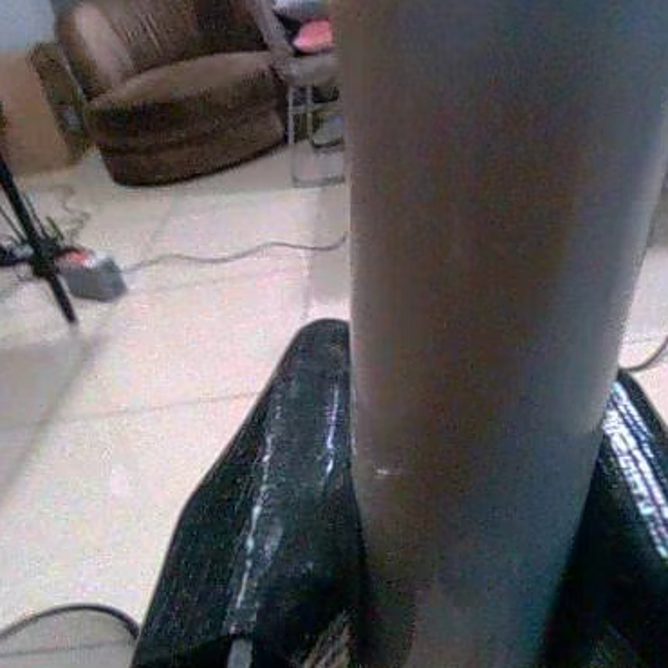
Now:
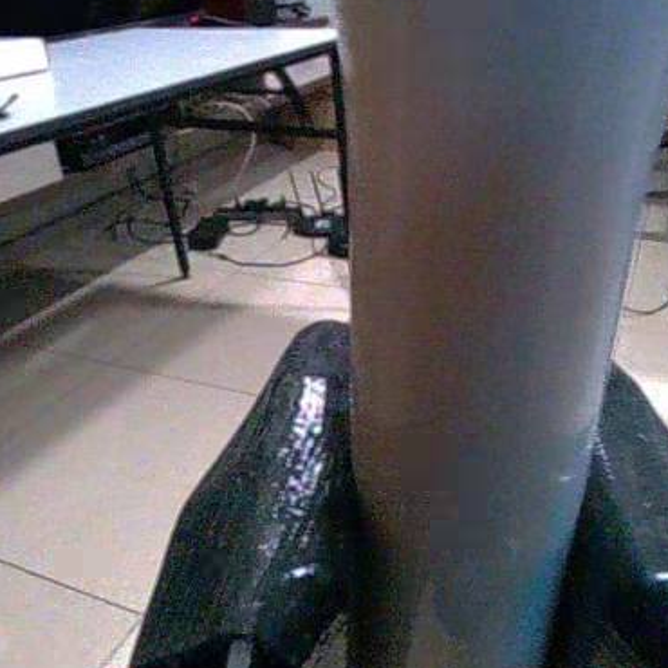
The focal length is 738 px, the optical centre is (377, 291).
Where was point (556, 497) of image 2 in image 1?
on the gripper
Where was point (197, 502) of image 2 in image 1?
on the gripper
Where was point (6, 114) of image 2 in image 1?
out of view
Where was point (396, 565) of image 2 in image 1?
on the gripper
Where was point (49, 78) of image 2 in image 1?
out of view
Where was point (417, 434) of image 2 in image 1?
on the gripper
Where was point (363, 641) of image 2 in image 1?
on the gripper
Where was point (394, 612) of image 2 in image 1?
on the gripper
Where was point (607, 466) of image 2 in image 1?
on the gripper
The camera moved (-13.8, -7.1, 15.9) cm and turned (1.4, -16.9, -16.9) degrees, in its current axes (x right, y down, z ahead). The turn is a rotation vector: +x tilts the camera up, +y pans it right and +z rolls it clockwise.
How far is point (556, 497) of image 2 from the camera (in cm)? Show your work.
Match in image 1: it moves with the camera, so can't triangulate
Estimated depth ≈ 5.9 cm
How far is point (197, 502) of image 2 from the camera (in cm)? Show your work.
Match in image 1: it moves with the camera, so can't triangulate
Estimated depth ≈ 7.3 cm
